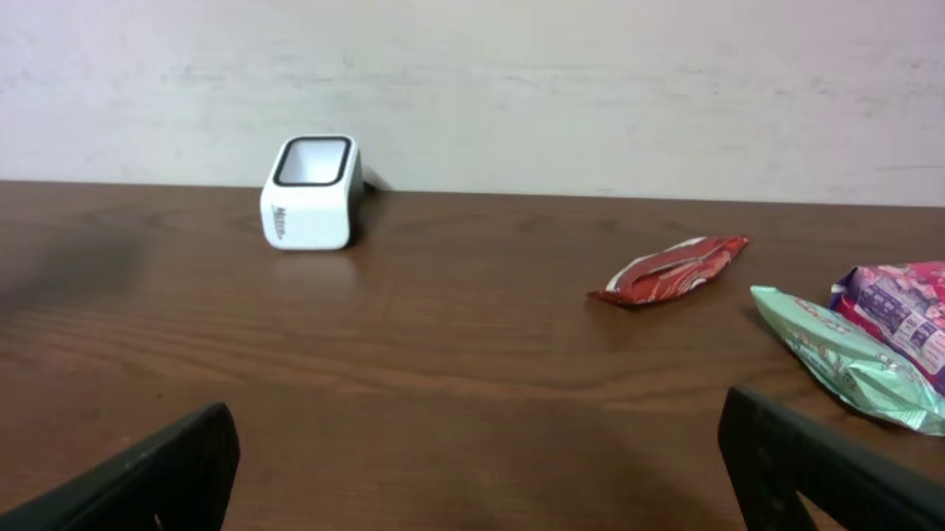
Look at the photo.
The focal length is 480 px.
Operator: Does the red packet at pixel (668,273) lie left or right of the jaws?
a: left
b: right
Robot: b
Operator: In a straight line, how far is the green packet at pixel (864,370) from the fingertips?
a: 460 mm
b: 294 mm
c: 188 mm
d: 721 mm
Robot: b
Operator: Compute the distance along the gripper's forward axis from the finger tips to the red packet at pixel (668,273).
a: 2792 mm
b: 1317 mm
c: 622 mm
d: 293 mm
Robot: d
